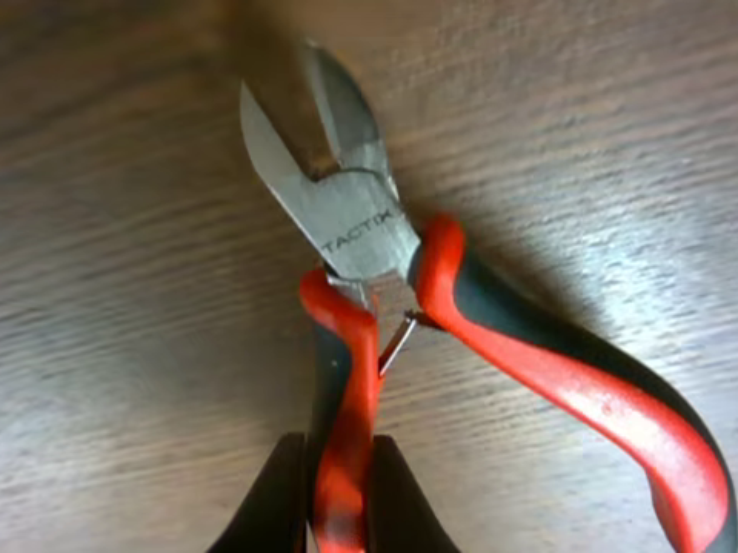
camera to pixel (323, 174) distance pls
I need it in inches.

3.2 inches

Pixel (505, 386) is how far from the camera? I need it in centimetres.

10.8 centimetres

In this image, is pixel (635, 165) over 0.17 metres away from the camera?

nope

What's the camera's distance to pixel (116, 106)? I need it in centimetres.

7.8 centimetres

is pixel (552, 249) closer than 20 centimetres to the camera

yep

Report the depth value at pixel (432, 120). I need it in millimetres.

83 millimetres

